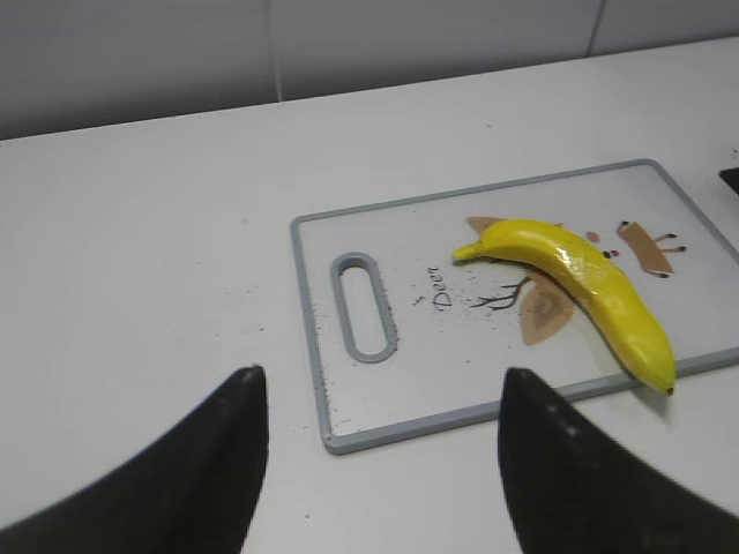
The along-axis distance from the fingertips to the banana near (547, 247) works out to 32.0 cm.
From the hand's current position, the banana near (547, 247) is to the right.
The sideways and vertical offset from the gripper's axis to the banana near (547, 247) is 13.3 cm to the right and 7.5 cm down.
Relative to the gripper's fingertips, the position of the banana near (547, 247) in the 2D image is higher.
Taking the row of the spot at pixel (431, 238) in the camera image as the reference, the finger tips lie below it.
